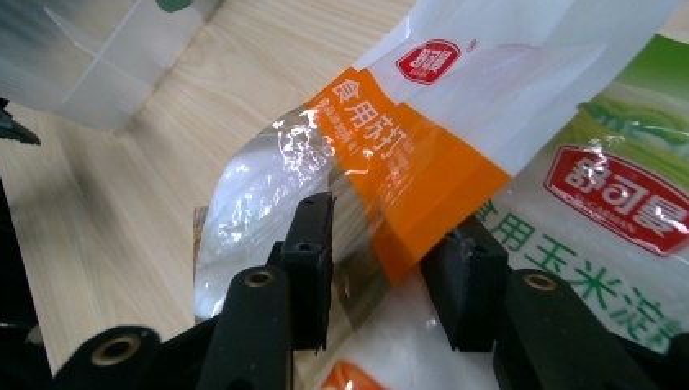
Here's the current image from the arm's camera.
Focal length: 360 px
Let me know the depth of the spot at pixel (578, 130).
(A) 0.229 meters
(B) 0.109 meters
B
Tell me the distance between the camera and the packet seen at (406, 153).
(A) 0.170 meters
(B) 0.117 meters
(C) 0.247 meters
B
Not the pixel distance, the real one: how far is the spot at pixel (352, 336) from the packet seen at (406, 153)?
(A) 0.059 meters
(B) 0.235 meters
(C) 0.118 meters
A
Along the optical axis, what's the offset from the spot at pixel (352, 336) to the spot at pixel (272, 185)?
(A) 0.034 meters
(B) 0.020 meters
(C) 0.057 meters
C
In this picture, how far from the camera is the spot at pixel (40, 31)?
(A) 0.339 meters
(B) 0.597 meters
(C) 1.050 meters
A
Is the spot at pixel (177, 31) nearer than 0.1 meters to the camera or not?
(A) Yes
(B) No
B
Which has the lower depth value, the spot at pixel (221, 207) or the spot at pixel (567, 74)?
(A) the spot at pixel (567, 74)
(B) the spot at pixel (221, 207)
A
